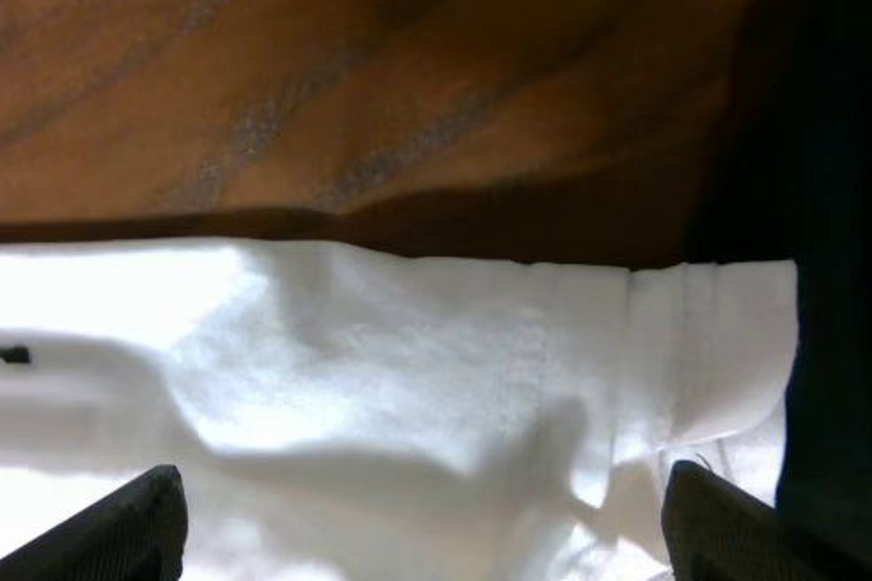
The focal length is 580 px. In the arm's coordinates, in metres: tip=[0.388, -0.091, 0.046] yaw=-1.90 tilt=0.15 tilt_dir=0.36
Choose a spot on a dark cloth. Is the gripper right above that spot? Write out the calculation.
Dark cloth: pixel (853, 188)
Spot straight below the gripper: (439, 389)
Gap right in the image ~ 0.084 m
Gap up in the image ~ 0.049 m
Image right, in the arm's axes = (cos(yaw), sin(yaw)) = (cos(-1.90), sin(-1.90)) = (-0.323, -0.946)
Image up, in the arm's axes = (-sin(yaw), cos(yaw)) = (0.946, -0.323)
Move = gap right * image right + gap up * image up = 0.084 * (-0.323, -0.946) + 0.049 * (0.946, -0.323) = (0.019, -0.095) m
New position = tip + move = (0.388, -0.091) + (0.019, -0.095) = (0.407, -0.186) m
Length of the move = sqrt(0.019**2 + (-0.095)**2) = 0.097 m
Lined up (within 0.02 m)? 0.097 >= 0.02, so no
